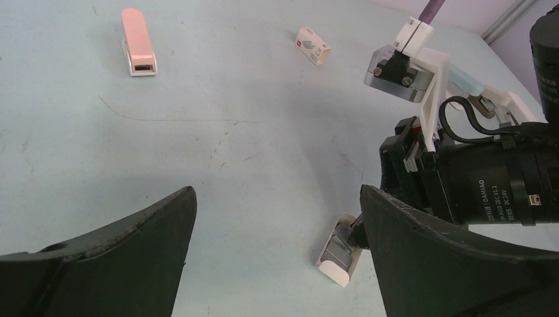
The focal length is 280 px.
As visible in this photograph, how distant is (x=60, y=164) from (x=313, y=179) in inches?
9.28

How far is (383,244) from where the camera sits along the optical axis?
119mm

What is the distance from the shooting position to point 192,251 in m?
0.233

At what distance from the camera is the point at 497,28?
77.2 cm

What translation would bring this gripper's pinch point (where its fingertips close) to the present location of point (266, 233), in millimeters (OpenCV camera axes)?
(-12, 51, 114)

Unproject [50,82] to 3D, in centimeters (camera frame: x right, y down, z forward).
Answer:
(-22.4, -7.4, 27.2)

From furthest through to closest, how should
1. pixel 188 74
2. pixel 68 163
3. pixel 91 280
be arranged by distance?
pixel 188 74, pixel 68 163, pixel 91 280

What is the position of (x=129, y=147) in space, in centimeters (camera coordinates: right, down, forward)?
(-14.2, -1.1, 26.4)

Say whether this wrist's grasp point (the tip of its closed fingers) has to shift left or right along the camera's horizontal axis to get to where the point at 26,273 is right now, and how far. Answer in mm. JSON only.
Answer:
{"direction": "left", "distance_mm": 44}

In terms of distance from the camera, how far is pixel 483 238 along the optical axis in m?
0.081

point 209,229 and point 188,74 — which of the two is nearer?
point 209,229

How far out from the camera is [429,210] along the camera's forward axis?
0.638 feet

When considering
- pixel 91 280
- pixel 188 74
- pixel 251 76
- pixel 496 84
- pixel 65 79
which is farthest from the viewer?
pixel 496 84

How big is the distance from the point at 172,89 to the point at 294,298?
0.822 feet

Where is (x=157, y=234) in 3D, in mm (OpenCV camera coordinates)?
(-45, 27, 102)

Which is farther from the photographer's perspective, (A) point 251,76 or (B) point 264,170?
(A) point 251,76

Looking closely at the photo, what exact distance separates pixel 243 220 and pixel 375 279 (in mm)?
141

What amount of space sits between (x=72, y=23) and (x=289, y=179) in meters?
0.305

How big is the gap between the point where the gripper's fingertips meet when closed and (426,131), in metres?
0.108

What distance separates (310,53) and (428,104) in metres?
0.288

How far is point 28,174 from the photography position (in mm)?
223

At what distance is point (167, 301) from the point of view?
112mm

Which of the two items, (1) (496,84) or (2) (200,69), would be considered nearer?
(2) (200,69)

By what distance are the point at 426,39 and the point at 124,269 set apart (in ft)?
0.633

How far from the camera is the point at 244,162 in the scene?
297 millimetres

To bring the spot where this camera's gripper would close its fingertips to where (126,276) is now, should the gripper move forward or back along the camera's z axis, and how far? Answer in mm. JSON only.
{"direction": "back", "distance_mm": 67}

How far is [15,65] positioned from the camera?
0.270 meters
